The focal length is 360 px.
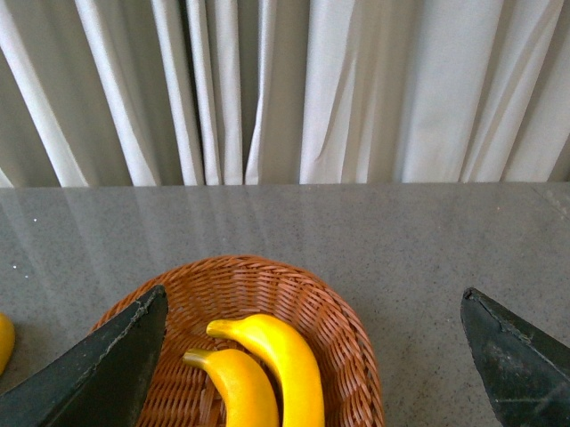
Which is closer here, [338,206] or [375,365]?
[375,365]

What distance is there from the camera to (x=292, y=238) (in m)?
0.513

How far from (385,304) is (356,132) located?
30.4cm

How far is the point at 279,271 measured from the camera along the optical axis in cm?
35.8

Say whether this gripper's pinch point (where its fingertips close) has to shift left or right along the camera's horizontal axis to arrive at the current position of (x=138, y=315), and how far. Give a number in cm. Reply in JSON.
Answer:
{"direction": "left", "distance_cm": 4.2}

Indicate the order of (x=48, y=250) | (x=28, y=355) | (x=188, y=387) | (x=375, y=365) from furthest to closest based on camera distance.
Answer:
(x=48, y=250) > (x=28, y=355) > (x=188, y=387) > (x=375, y=365)

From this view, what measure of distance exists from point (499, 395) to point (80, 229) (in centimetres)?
58.8

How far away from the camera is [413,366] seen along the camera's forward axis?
339 mm

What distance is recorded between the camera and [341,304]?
1.037 feet

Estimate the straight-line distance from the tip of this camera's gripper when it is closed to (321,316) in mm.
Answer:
241

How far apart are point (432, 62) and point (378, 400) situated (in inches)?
18.84

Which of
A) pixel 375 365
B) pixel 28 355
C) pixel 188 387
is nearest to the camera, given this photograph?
pixel 375 365

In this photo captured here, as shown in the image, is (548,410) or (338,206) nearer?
(548,410)

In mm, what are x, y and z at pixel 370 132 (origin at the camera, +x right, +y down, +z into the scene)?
(142, -141, 589)

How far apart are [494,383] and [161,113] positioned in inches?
24.77

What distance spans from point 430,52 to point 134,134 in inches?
19.17

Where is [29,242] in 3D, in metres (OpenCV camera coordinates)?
(-0.375, 0.037, 0.517)

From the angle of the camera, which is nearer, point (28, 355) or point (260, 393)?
point (260, 393)

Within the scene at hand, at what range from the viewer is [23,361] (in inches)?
13.78

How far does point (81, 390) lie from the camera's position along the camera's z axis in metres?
0.063

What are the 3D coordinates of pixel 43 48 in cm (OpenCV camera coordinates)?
(-36.8, -25.8, 53.5)

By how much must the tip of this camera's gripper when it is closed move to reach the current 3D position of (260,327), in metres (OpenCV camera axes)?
(-0.030, 0.077, 0.219)

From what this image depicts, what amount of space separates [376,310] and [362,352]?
0.423 ft

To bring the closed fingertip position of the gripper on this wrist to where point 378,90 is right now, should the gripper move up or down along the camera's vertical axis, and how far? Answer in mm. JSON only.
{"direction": "up", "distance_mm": 221}

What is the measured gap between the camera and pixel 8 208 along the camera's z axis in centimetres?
59.9

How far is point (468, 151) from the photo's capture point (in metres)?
0.606

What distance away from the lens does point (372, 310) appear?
15.61 inches
